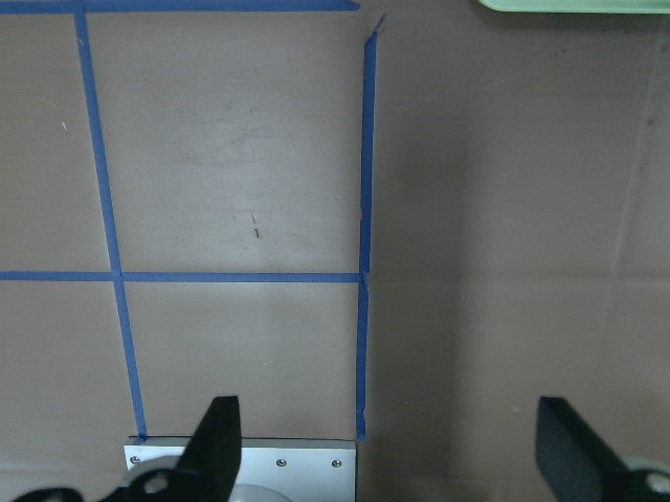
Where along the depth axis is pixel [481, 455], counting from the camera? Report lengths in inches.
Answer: about 21.8 inches
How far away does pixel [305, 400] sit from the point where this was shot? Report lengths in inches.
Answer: about 21.0 inches
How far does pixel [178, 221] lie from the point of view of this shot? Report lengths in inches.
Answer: about 18.3 inches
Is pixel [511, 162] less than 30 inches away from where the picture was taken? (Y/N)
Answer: Y
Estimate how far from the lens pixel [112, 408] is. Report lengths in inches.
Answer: about 21.2 inches
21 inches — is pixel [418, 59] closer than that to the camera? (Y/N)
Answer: Y
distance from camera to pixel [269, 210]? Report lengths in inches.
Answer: about 18.1 inches
